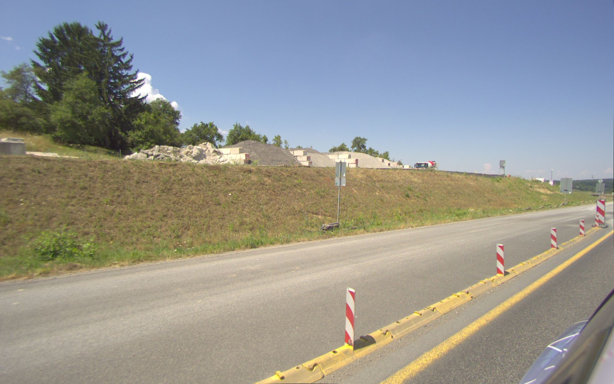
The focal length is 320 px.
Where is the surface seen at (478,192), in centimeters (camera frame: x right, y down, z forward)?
(1695, 43, 3066)

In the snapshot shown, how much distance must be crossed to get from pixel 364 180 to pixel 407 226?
812 cm

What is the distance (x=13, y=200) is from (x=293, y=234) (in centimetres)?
836

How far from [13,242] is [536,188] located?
57906 mm

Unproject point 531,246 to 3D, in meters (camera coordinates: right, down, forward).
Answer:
(6.17, 1.51, 8.57)

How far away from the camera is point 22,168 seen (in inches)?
397

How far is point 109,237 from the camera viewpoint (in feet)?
29.7

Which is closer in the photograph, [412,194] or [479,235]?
[479,235]

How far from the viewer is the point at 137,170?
12.3 meters

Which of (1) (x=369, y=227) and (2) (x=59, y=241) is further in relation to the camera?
(1) (x=369, y=227)

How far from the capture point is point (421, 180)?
2676cm

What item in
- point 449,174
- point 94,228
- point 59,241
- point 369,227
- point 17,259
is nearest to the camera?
point 17,259

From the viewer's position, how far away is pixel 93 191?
34.7 ft

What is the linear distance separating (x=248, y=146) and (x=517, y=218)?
2620cm

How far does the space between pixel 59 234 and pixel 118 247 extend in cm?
142

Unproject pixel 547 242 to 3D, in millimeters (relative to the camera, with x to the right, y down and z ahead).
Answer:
(6858, 1467, 8911)

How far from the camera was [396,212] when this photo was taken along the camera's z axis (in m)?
18.0

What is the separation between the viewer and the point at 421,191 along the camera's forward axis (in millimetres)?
23940

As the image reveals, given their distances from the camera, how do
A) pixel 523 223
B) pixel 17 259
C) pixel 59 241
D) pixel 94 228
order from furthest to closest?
pixel 523 223, pixel 94 228, pixel 59 241, pixel 17 259

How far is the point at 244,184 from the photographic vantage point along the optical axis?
1462 cm

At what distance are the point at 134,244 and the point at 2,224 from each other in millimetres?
3199

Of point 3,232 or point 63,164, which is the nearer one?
point 3,232

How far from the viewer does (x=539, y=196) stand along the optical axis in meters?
41.5
